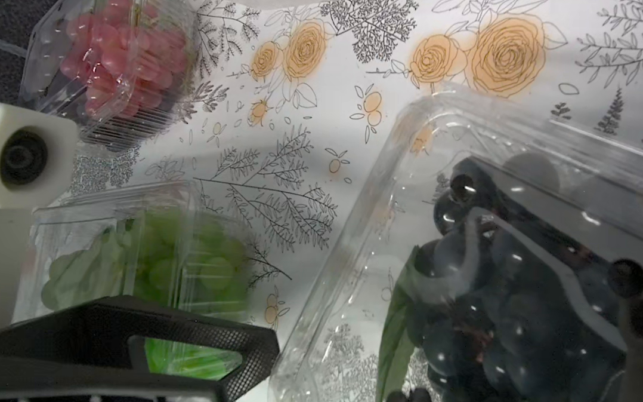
Question: Pixel (40,28) vs the green grape box at (172,257): how much deeper into the scene is the first?
1: 157 millimeters
2: 246 millimeters
3: 383 millimeters
Answer: 1

Question: How far is the green grape box at (172,257) to pixel (178,30)?
1: 51 millimeters
2: 125 millimeters
3: 80 millimeters
4: 197 millimeters
Answer: 4

Question: depth from camera for pixel (352,292)
1: 221 millimeters
2: 113 millimeters
Answer: 1

Question: How far is pixel (209,267) from pixel (602,71)?
1: 150 millimeters
2: 233 millimeters
3: 97 millimeters
Answer: 2

Question: What is the distance between the camera and pixel (467,25)?
1: 123 millimeters
2: 198 millimeters
Answer: 2

Question: What distance separates pixel (178,30) from the camera?
1: 201 millimeters
2: 112 millimeters
3: 63 millimeters
4: 360 millimeters
Answer: 4

Question: Please give distance of pixel (40,28) from pixel (352,292).
1: 379 millimeters
2: 222 millimeters
3: 131 millimeters
4: 77 millimeters
Answer: 1

Question: Which has the larger distance to the camera, pixel (602,71) or pixel (209,267)?
1: pixel (209,267)
2: pixel (602,71)
Answer: 1

